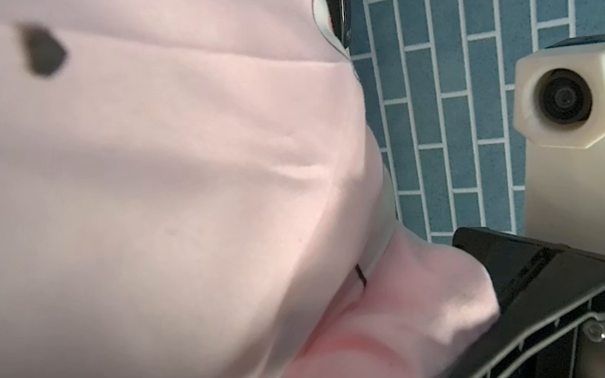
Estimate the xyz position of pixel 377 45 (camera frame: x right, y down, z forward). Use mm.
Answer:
(101, -182, 527)

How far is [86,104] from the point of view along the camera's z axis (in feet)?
0.243

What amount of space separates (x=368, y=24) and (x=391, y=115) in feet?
0.393

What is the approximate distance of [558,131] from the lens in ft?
0.387

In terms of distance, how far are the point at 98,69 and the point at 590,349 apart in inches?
5.85

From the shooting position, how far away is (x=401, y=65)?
1.706ft

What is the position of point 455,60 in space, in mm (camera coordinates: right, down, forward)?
(195, -153, 480)

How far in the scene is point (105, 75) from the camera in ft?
0.244

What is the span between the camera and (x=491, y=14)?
43.6cm

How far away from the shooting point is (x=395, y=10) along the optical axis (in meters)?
0.496

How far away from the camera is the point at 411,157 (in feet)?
1.844

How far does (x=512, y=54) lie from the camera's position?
1.442 ft

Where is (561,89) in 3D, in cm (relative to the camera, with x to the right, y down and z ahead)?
(8.3, -3.0, 11.4)

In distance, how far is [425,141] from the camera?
542mm
